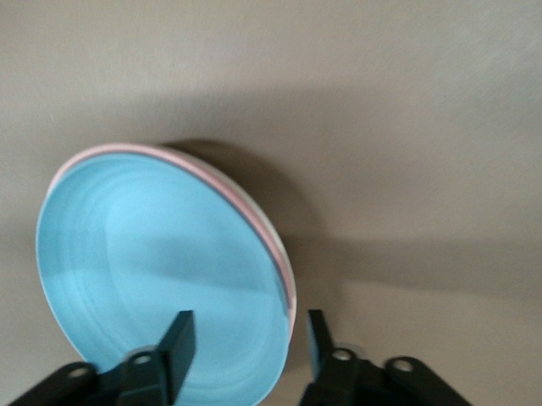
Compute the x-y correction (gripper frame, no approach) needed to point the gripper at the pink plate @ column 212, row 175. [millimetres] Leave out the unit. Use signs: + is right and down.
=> (-23, -73)
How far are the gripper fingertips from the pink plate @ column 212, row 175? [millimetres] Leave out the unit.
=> 82
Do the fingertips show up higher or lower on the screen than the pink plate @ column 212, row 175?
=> lower
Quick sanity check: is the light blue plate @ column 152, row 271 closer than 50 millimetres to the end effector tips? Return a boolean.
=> false
